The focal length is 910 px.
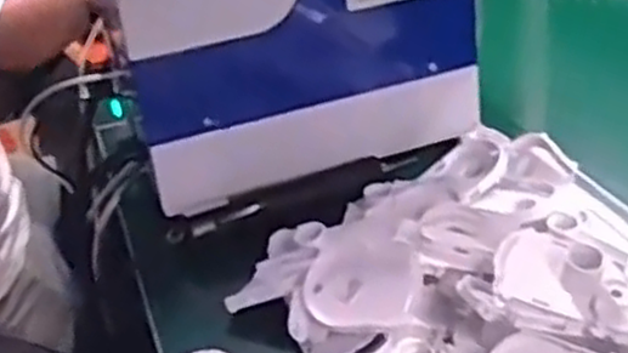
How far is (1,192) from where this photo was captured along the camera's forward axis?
43.39 inches

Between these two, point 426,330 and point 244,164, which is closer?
point 426,330

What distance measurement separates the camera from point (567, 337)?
1.901ft

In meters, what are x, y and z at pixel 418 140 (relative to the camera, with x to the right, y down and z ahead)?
(0.100, -0.035, 0.865)

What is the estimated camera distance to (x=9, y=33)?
3.192 feet

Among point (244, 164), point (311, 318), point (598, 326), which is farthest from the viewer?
point (244, 164)

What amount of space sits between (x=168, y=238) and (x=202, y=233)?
0.099 feet

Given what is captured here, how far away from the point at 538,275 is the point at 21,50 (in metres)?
0.649

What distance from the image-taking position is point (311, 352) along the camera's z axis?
2.163 feet

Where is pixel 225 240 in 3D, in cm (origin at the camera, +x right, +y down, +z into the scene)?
(-7.9, 5.7, 81.4)

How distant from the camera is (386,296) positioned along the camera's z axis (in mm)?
636

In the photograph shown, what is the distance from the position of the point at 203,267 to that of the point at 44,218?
464 millimetres

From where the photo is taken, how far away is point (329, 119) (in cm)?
83.5

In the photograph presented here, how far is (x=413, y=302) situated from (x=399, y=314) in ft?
0.042

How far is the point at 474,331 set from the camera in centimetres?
63.9

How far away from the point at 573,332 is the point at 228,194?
35.0 centimetres

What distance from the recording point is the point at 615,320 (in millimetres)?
575

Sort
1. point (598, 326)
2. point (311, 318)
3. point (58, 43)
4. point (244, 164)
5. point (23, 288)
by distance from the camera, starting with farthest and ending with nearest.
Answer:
1. point (23, 288)
2. point (58, 43)
3. point (244, 164)
4. point (311, 318)
5. point (598, 326)

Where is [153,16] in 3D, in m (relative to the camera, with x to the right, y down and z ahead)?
(-0.127, -0.128, 0.719)

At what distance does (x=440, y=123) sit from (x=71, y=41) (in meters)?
0.453

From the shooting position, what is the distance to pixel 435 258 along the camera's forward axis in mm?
644

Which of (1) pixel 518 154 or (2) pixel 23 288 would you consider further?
(2) pixel 23 288

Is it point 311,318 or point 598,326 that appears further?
point 311,318
